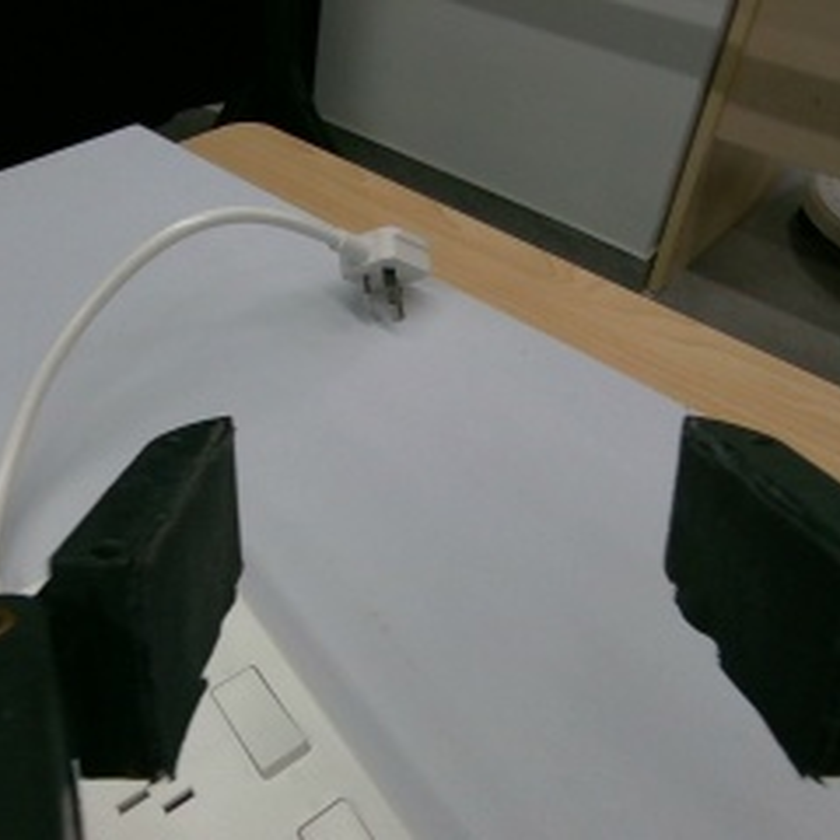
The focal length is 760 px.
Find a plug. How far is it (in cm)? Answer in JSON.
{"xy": [383, 253], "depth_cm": 35.0}
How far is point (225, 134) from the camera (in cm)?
56.3
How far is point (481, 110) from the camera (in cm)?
150.8
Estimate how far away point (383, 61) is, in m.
1.59
